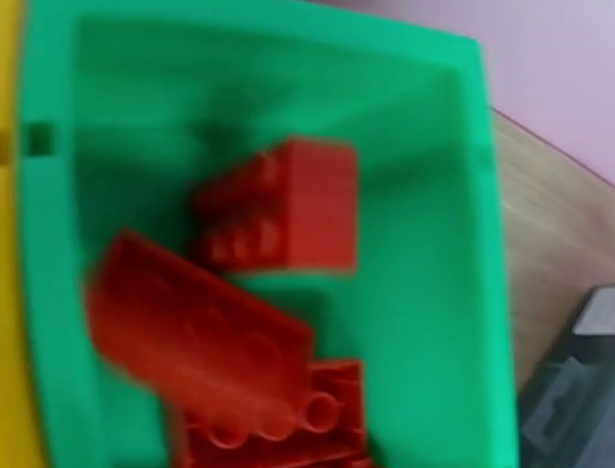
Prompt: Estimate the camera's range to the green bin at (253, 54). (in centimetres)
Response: 13 centimetres

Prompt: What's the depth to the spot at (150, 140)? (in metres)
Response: 0.18 metres

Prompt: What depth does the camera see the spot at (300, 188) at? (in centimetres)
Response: 14 centimetres

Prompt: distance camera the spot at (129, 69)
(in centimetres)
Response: 13 centimetres

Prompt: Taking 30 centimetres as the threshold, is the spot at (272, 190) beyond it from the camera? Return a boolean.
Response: false

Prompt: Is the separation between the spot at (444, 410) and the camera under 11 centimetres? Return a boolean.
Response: false

